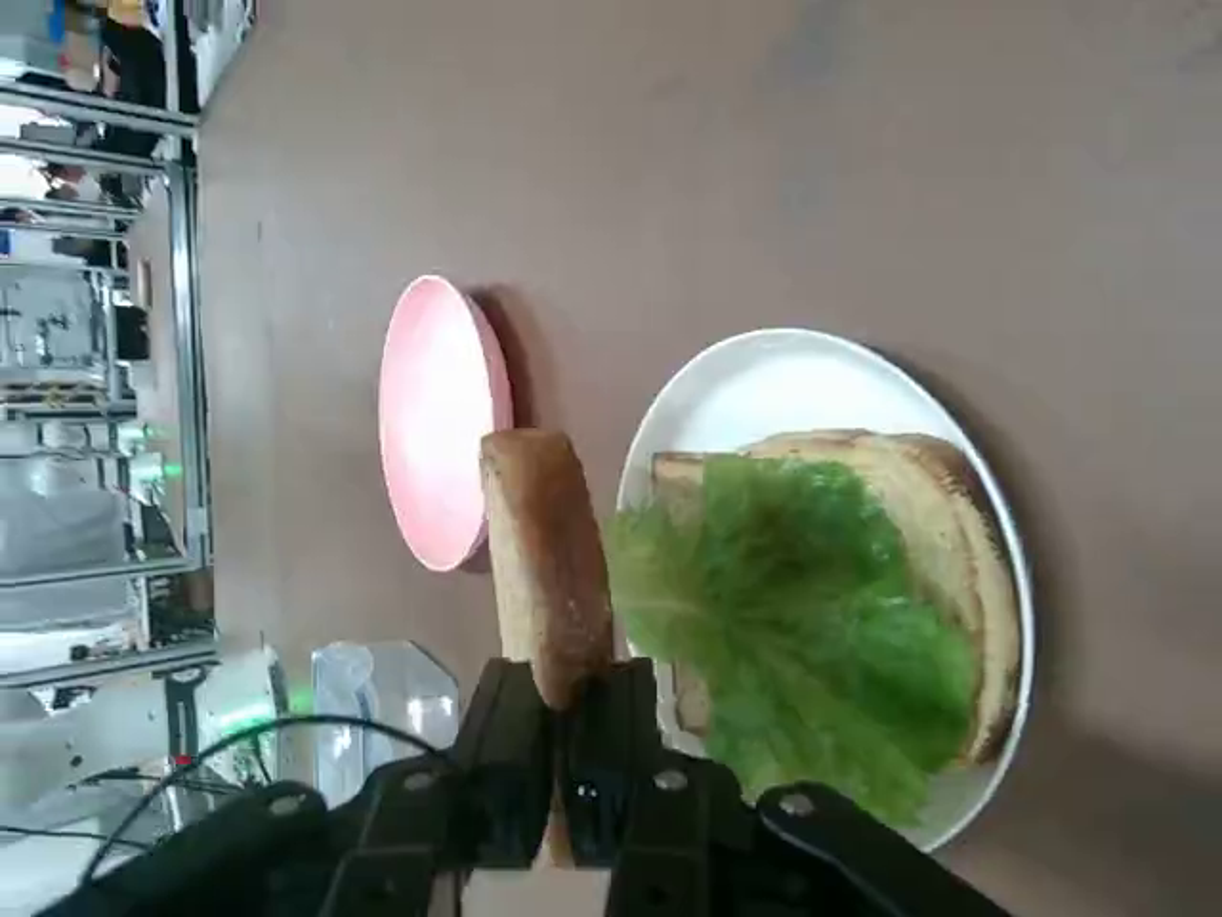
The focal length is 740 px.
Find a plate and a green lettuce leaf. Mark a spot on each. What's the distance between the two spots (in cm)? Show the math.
Plate: pixel (443, 386), depth ~ 52.3 cm
Green lettuce leaf: pixel (774, 587), depth ~ 23.4 cm
Offset across the image ~ 19.6 cm
Depth offset = 52.3 - 23.4 = 28.9 cm
Total distance = sqrt(offset across the image**2 + depth offset**2) = sqrt(19.6**2 + 28.9**2) = 34.9 cm
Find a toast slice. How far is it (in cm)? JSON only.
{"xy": [919, 476], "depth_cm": 20.9}
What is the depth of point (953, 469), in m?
0.20
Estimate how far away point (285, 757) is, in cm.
111.0
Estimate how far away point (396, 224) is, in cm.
60.4
